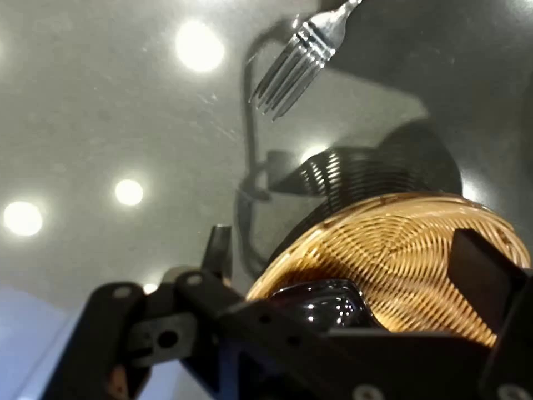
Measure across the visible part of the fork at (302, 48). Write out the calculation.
Actual size ≈ 2.6 cm
Endpoints: (290, 39), (324, 66)
Size in pixels = √((324 - 290)² + (66 - 39)²) = 43 px
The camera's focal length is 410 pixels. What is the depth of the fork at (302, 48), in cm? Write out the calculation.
Depth = focal length · actual size / size in pixels = 410 · 2.6 / 43 = 24.8 cm
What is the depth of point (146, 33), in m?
0.248
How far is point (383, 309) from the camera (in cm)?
31.6
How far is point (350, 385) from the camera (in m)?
0.070
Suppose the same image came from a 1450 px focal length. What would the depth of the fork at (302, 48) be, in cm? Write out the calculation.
Depth = focal length · actual size / size in pixels = 1450 · 2.6 / 43 = 87.7 cm
